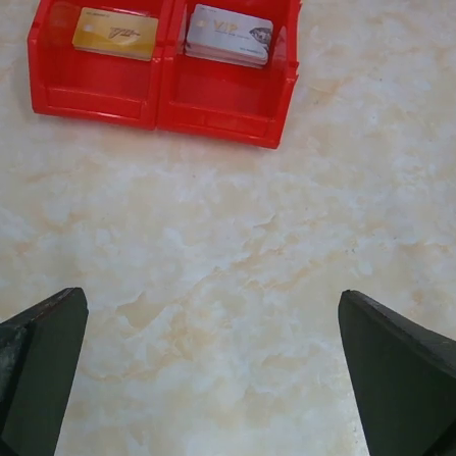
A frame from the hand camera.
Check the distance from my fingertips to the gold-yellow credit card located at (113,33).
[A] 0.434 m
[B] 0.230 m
A
